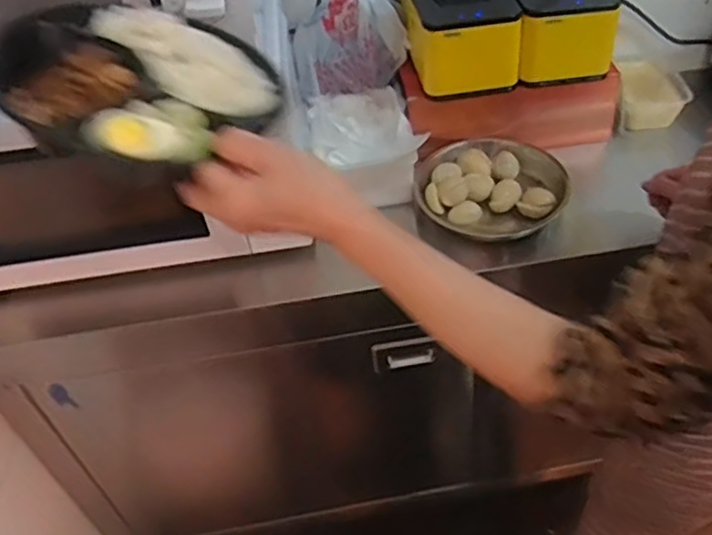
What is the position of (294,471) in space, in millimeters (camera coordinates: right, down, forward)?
(-124, 426, 1491)

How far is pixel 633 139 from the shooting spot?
1062 millimetres

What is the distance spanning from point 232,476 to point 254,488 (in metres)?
0.056

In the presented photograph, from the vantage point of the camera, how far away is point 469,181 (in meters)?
0.961

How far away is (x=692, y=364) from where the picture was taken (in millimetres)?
379

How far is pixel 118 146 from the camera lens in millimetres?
461

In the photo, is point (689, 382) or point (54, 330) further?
point (54, 330)

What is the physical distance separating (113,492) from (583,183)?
1.070 meters

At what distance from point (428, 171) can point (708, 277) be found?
655 millimetres

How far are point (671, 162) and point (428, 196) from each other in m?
0.431

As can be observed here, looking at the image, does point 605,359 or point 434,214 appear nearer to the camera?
point 605,359

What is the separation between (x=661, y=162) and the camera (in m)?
1.060

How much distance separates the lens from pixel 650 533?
727 mm

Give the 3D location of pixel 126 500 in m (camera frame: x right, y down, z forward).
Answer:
(-0.440, 0.451, 1.425)

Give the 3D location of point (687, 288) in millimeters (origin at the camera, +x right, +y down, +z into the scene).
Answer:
(192, 13, 379)

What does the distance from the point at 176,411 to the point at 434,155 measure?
0.753 m

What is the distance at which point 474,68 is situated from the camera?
92.3 cm

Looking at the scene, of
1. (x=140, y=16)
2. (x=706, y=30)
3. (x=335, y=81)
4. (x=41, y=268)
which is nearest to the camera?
(x=140, y=16)

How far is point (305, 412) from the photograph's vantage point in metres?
1.459

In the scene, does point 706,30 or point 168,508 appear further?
point 168,508

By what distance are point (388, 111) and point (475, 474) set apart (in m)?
0.832

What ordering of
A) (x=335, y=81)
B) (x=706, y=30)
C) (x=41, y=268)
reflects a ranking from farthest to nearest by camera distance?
(x=706, y=30) > (x=335, y=81) > (x=41, y=268)

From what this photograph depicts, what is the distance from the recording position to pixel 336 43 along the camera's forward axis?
39.07 inches
